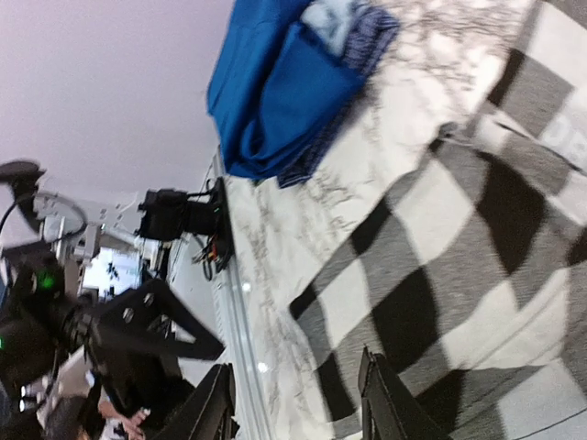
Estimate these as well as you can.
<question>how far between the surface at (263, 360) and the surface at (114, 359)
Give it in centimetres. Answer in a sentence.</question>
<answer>The Euclidean distance from the surface at (263, 360) to the surface at (114, 359) measures 20.3 centimeters.</answer>
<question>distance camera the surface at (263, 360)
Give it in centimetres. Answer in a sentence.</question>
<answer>The estimated depth of the surface at (263, 360) from the camera is 34.5 centimeters.</answer>
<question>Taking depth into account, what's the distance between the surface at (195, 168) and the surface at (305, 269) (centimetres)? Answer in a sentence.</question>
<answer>From the surface at (195, 168) to the surface at (305, 269) it is 53.1 centimeters.</answer>
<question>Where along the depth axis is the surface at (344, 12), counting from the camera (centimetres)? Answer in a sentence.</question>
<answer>The camera sees the surface at (344, 12) at a depth of 24.1 centimeters.</answer>
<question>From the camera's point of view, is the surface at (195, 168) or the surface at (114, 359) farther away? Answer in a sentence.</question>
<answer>From the camera's viewpoint, the farther of the surface at (114, 359) and the surface at (195, 168) is the surface at (195, 168).</answer>
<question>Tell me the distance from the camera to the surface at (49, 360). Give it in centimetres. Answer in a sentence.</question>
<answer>The camera's distance to the surface at (49, 360) comes out to 19.1 centimeters.</answer>
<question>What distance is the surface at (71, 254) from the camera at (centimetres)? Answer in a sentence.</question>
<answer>Seen from the camera, the surface at (71, 254) lies at a depth of 84.9 centimeters.</answer>
